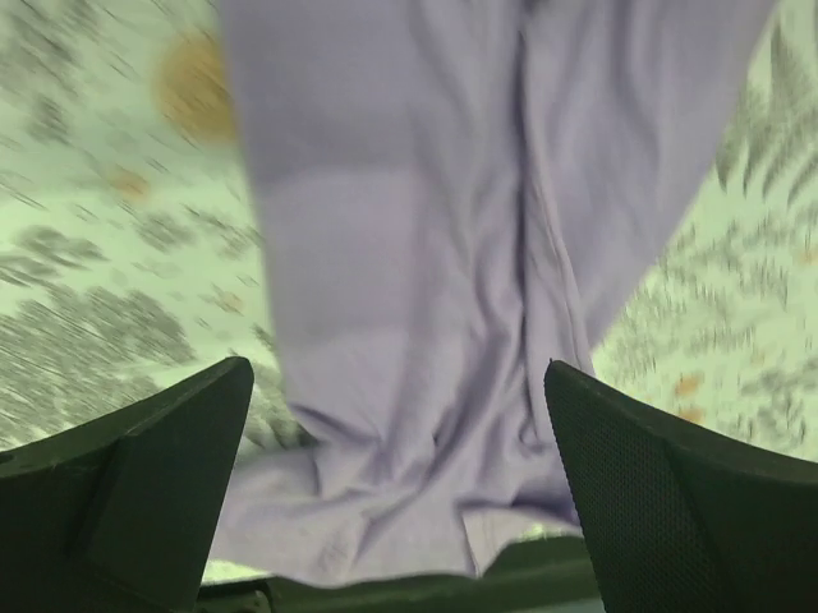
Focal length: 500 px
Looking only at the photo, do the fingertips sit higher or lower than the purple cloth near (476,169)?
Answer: Lower
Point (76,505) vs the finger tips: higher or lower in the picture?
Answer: Lower
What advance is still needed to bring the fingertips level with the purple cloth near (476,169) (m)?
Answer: 0.108 metres
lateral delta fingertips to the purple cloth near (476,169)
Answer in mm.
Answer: Right 35 millimetres
